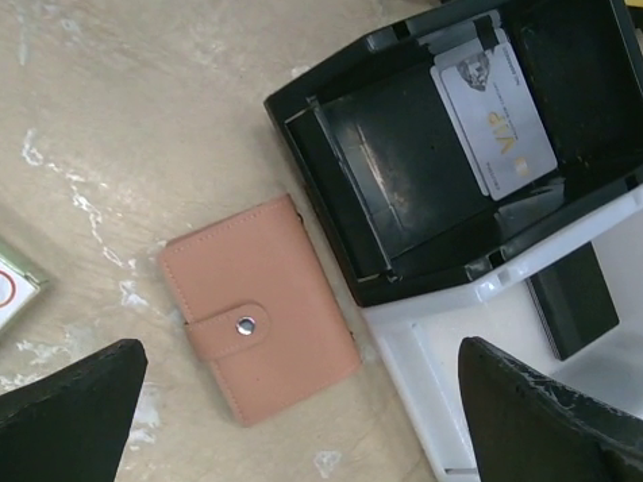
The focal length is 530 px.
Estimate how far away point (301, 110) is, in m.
0.253
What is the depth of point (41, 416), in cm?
9.3
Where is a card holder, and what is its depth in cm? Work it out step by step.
Position in the image: (247, 282)
Edge pixels: (219, 221), (298, 402)
Apparent size = √((298 − 219)² + (402 − 221)²) = 197 px
True size ≈ 10.5 cm
Distance from the camera = focal length × true size ÷ apparent size = 530 × 10.5 ÷ 197 = 28.2 cm
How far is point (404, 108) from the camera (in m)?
0.311
